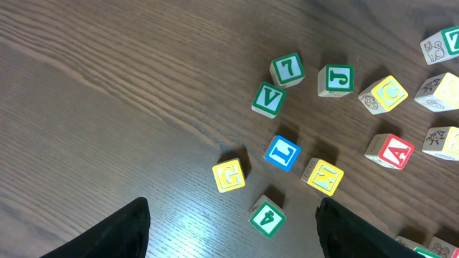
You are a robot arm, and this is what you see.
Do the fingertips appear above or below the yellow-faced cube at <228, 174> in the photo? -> In the photo, the fingertips are below the yellow-faced cube at <228, 174>.
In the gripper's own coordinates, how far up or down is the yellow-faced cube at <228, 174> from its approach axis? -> For the arm to point straight at the yellow-faced cube at <228, 174>, its up/down shift in the tool frame is 84 millimeters down.
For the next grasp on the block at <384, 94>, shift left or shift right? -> For the block at <384, 94>, it's right.
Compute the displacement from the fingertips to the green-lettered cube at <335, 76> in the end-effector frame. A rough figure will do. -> 115 millimeters to the right, 13 millimeters up and 184 millimeters forward in the hand's frame.
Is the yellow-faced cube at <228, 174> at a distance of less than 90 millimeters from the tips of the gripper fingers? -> No.
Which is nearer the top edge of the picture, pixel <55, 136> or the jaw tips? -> Pixel <55, 136> is nearer the top of the picture than the jaw tips.
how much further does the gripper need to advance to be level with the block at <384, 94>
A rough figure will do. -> It's 171 millimeters.
